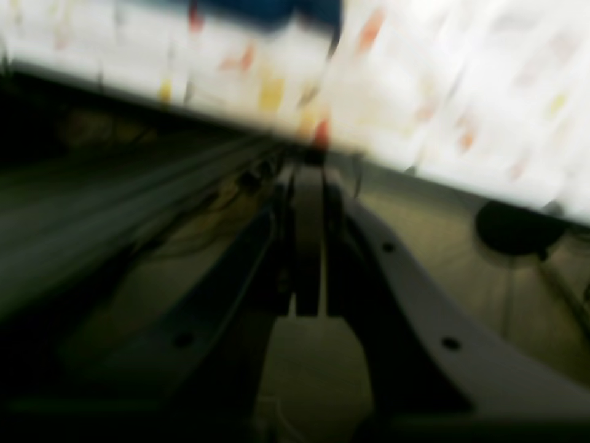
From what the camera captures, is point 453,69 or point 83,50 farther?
point 83,50

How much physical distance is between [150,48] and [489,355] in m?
0.209

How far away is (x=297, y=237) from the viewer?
0.093 metres

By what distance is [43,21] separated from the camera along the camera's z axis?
0.640 feet

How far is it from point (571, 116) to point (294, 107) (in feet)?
0.445

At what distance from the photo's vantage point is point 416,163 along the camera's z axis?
178 mm

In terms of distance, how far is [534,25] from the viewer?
0.143m

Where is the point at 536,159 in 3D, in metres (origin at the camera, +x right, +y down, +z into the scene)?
(0.121, -0.031, 0.161)

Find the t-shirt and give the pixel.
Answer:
(271, 8)

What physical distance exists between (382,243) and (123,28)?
18.9 cm

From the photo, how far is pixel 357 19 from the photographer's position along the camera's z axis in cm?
16.0

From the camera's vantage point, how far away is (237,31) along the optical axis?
0.174m

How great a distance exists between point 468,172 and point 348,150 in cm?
6.4

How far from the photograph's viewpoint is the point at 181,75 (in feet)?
0.620

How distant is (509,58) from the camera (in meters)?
0.150

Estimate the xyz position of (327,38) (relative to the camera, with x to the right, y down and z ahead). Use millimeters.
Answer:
(16, -90, 166)

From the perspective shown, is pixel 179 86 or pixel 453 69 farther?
pixel 179 86
